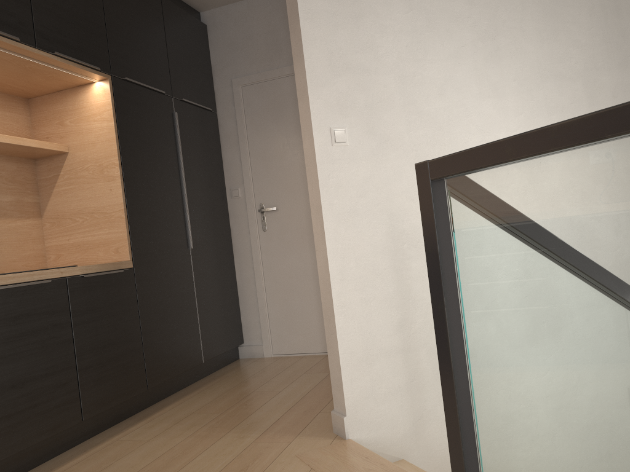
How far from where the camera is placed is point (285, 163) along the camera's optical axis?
404cm

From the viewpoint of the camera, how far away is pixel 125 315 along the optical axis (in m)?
2.96

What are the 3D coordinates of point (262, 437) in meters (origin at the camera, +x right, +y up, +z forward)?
(-0.23, -0.89, 2.41)

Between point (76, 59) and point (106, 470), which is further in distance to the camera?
point (76, 59)

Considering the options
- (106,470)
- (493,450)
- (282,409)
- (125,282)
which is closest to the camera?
(493,450)

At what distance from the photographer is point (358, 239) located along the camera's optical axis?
92.4 inches

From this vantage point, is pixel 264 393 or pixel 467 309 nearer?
pixel 467 309

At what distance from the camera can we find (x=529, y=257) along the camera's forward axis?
1.10m

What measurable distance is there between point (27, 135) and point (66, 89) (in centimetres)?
37

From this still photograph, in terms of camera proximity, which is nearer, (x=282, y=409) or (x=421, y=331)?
(x=421, y=331)

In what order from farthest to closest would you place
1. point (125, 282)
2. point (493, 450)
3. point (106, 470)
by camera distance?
point (125, 282), point (106, 470), point (493, 450)

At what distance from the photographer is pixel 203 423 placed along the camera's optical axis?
2716 millimetres

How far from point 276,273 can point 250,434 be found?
5.67 feet

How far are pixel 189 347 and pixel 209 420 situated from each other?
826 millimetres

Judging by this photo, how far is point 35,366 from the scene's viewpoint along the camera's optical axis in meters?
2.37

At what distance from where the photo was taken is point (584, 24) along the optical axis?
3.05 metres

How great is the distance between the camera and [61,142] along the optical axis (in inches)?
125

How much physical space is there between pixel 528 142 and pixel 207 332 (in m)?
3.02

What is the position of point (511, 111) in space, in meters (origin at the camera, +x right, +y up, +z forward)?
(1.00, 0.63, 2.78)

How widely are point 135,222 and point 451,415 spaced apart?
2.31 metres

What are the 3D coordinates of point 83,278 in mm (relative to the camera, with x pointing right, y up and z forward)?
(-1144, -209, 2701)

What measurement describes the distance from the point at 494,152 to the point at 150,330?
2519mm

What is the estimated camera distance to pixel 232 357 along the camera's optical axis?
4103mm
